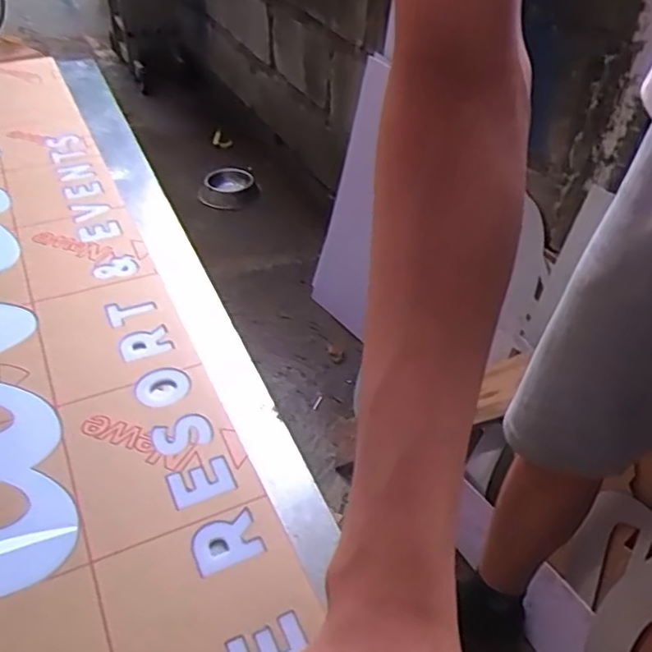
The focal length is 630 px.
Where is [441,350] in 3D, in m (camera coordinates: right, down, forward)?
(0.046, 0.010, 0.249)

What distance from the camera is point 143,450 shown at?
314 mm

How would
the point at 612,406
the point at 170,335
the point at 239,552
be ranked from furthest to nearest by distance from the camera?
the point at 612,406 > the point at 170,335 > the point at 239,552

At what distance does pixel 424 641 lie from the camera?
0.199m

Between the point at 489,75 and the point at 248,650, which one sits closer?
the point at 248,650

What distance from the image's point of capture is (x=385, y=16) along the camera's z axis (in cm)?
135.1

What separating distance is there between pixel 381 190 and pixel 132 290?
0.200 meters

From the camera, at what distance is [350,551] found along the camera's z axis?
0.229 m

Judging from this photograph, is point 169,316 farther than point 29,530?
Yes

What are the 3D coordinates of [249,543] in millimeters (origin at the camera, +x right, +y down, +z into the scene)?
(-34, 97, 280)

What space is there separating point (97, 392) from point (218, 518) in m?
0.105

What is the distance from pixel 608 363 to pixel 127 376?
44.6 cm

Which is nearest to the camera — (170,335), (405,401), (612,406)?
(405,401)

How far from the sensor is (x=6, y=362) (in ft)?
1.167

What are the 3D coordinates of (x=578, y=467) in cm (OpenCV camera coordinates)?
(26.4, 14.8, 65.4)

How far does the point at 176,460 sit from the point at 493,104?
8.85 inches

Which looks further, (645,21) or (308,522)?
(645,21)

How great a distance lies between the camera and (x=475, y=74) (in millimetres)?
277

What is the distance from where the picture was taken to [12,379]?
34.8 cm

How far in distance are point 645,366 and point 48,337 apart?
1.614 ft

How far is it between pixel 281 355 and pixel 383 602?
1.262 m

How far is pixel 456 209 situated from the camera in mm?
264

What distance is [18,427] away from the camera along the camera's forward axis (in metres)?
0.325
